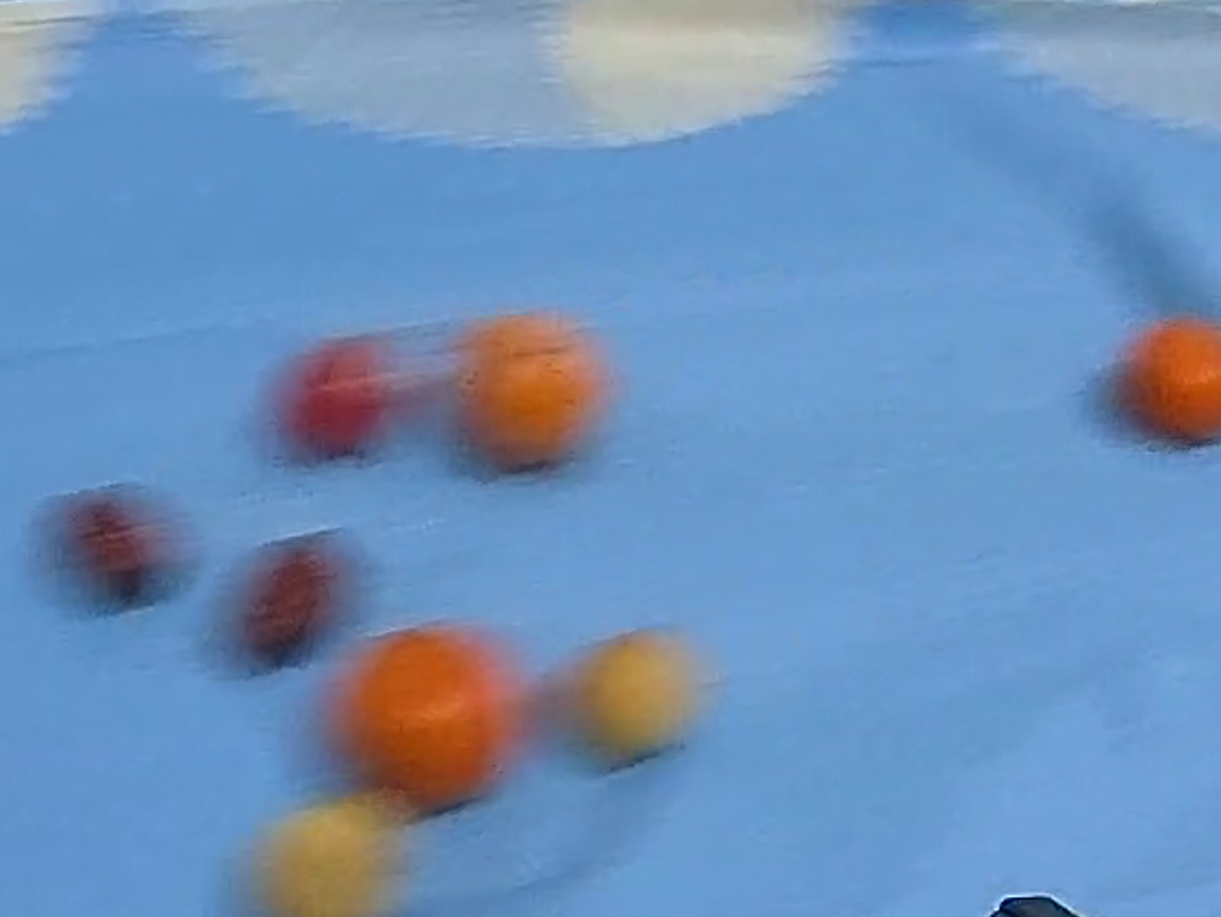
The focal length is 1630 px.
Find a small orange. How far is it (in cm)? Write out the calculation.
Position in the image: (431, 707)
Opposite edges: (348, 672), (511, 754)
Apparent size = √((511 − 348)² + (754 − 672)²) = 182 px
Physical size ≈ 3.5 cm
Depth = focal length × physical size / apparent size = 1630 × 3.5 / 182 = 31.3 cm
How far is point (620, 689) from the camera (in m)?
0.32
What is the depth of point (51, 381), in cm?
42.8
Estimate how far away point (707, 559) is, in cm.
37.3
